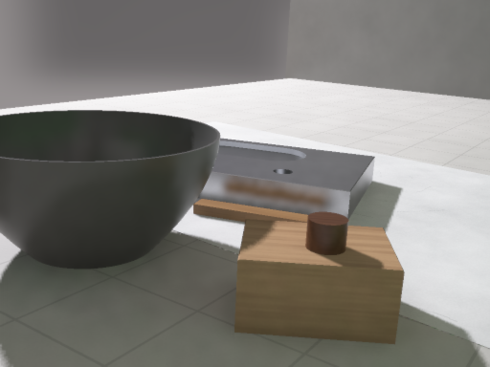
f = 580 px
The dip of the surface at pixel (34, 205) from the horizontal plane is 67 deg.
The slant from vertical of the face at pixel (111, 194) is 16 deg.
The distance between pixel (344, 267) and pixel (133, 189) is 0.09 m.
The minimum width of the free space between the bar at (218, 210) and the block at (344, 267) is 0.07 m.
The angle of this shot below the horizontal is 16 deg.
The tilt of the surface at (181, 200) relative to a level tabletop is 65 deg.
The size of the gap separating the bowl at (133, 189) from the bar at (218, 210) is 0.03 m.
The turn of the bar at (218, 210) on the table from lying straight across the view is 19 deg.
